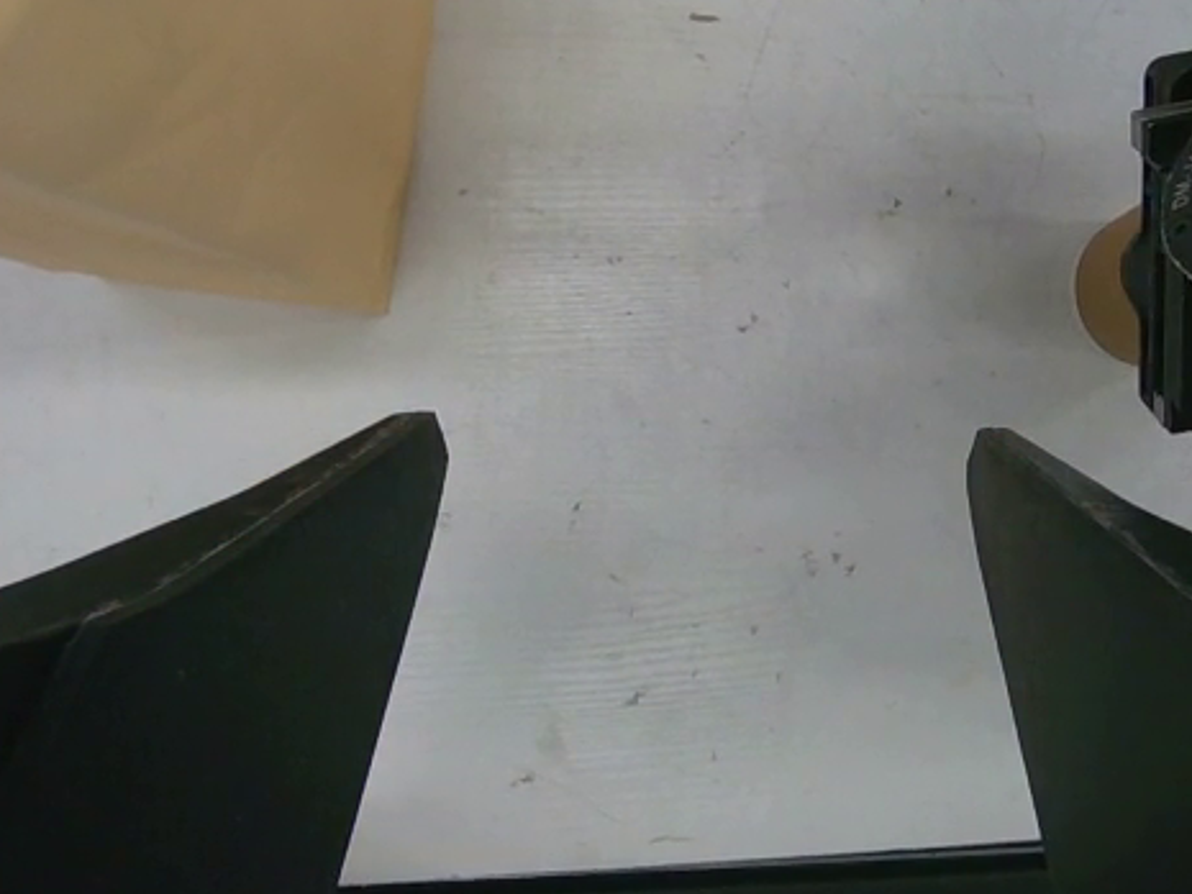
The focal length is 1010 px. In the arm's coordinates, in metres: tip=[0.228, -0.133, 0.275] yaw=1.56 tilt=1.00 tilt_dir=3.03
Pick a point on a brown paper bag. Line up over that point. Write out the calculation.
Brown paper bag: at (185, 6)
Where the gripper would land: (629, 439)
Gap right in the image ≈ -0.095 m
Gap up in the image ≈ 0.081 m
Image right, in the arm's axes = (cos(yaw), sin(yaw)) = (cos(1.56), sin(1.56)) = (0.011, 1.000)
Image up, in the arm's axes = (-sin(yaw), cos(yaw)) = (-1.000, 0.011)
Move = gap right · image right + gap up · image up = -0.095 · (0.011, 1.000) + 0.081 · (-1.000, 0.011) = (-0.082, -0.094) m
New position = tip + move = (0.228, -0.133) + (-0.082, -0.094) = (0.146, -0.227) m
Length of the move = √((-0.082)² + (-0.094)²) = 0.125 m
Lined up before the move (within 0.02 m)? 0.125 ≥ 0.02, so no
